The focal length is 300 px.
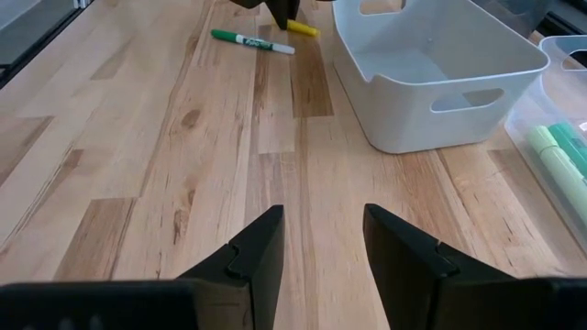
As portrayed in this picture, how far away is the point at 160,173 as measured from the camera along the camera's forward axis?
26.7 centimetres

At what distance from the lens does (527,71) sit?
21.8 centimetres

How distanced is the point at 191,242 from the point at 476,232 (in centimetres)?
21.4

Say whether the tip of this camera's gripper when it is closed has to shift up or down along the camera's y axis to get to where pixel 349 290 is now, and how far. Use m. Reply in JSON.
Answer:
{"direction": "down", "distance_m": 0.064}

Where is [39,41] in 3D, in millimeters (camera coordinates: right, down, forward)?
(-393, -187, 443)

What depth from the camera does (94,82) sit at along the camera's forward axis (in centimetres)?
36.9

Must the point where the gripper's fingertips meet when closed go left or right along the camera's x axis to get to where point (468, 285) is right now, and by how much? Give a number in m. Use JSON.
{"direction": "right", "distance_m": 0.018}

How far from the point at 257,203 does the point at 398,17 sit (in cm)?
29.5

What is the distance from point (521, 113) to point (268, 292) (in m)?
0.35

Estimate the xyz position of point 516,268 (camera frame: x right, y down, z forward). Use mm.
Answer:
(150, 71, 202)

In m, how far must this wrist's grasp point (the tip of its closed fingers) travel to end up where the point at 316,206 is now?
0.13

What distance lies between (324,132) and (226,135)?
0.324ft

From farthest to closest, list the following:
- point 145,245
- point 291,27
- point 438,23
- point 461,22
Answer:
point 291,27, point 438,23, point 461,22, point 145,245

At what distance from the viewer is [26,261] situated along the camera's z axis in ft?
0.70

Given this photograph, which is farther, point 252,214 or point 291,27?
point 291,27

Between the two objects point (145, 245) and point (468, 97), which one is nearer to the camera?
point (145, 245)

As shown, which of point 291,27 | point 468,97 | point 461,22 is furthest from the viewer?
point 291,27

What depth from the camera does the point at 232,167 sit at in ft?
0.89

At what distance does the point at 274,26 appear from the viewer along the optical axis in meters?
0.46

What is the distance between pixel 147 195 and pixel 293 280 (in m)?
0.14

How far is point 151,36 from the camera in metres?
0.45

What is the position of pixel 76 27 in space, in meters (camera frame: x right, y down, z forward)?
(-0.366, -0.228, 0.480)

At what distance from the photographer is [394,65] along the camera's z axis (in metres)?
0.37

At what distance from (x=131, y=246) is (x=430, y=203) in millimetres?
234

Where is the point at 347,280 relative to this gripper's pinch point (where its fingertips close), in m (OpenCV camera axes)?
(0.022, 0.059, 0.090)

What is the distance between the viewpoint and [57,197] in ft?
0.83

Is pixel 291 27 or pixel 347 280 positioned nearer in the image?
pixel 347 280
